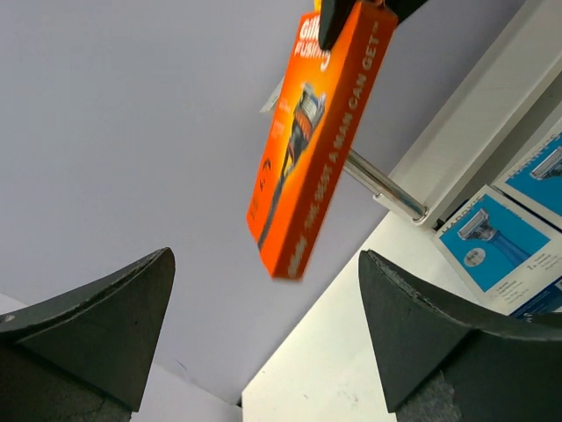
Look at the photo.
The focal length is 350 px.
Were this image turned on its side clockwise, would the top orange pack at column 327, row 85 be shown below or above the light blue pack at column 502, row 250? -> Above
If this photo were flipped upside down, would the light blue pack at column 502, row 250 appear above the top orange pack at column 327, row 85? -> Yes
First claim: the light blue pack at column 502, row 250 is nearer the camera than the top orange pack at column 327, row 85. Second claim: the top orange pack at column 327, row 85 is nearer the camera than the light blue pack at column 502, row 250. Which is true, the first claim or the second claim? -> The second claim
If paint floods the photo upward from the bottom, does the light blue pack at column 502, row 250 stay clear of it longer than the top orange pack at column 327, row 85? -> No
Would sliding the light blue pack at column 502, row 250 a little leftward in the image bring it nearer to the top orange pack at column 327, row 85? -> Yes
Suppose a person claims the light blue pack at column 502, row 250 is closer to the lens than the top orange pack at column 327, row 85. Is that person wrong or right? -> Wrong
